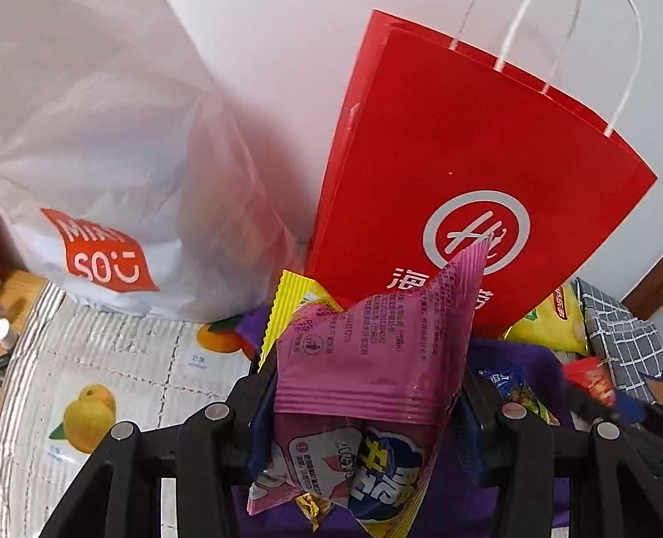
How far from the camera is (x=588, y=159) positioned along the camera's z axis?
16.3 cm

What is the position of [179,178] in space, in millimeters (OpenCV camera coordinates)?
(-85, -49, 166)

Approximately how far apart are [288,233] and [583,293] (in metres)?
0.453

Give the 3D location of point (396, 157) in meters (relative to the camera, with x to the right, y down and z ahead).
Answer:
(0.038, -0.067, 0.188)

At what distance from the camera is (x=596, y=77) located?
225 millimetres

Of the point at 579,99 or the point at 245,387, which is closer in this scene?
the point at 245,387

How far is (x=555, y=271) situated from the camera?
24.3 centimetres

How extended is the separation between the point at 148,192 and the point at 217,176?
52 millimetres

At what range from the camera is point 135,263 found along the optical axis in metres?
0.206

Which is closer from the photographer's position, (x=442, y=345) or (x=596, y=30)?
(x=442, y=345)

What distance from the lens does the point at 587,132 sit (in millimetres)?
149

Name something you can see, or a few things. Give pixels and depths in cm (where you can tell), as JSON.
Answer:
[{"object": "yellow wrapper", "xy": [289, 302]}, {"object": "fruit-print cloth", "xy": [108, 373], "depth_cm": 23.8}, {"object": "red paper bag", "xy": [457, 167], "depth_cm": 18.8}, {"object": "pink snack packet", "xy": [370, 362], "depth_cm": 8.3}, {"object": "white plastic bag", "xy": [99, 146], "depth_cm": 12.6}, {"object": "purple towel", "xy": [424, 525], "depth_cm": 20.8}]

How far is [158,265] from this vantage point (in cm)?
20.4

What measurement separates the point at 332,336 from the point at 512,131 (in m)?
0.162

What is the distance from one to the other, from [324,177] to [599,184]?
0.248 m

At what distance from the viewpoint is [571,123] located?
148 mm

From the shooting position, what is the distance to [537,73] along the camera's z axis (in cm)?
23.6

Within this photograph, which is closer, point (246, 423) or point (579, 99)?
point (246, 423)
